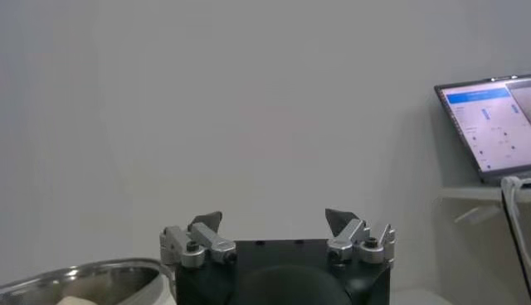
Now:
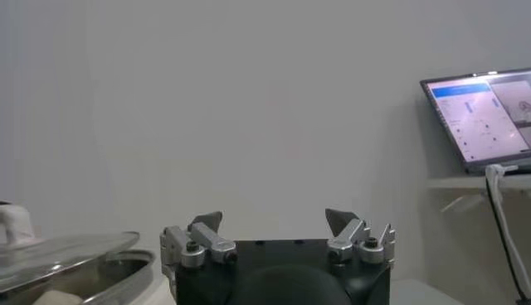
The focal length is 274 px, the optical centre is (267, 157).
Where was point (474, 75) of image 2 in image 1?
[492, 80]
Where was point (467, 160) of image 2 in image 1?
[483, 169]
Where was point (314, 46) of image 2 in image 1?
[325, 51]
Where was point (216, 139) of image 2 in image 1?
[226, 145]
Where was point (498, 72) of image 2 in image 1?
[518, 77]
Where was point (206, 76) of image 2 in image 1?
[216, 82]
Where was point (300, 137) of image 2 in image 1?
[310, 144]
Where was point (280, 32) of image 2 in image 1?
[291, 37]
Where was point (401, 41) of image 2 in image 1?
[415, 45]
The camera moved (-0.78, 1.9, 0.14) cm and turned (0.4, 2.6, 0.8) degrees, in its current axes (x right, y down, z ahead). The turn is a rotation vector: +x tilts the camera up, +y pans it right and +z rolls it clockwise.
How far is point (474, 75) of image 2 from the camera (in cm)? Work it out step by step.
In image 1: (492, 80)
Lens distortion: small
Corrected for the turn = (492, 80) rotated by (-0.4, -2.6, -0.8) degrees = (470, 82)
Shift in y = 82 - 75 = 7 px, too small to triangulate
Depth ~ 71.8 cm
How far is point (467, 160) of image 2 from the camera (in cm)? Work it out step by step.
In image 1: (483, 169)
Lens distortion: small
Corrected for the turn = (483, 169) rotated by (-0.4, -2.6, -0.8) degrees = (464, 168)
Shift in y = 168 - 160 = 8 px, too small to triangulate
Depth ~ 61.2 cm
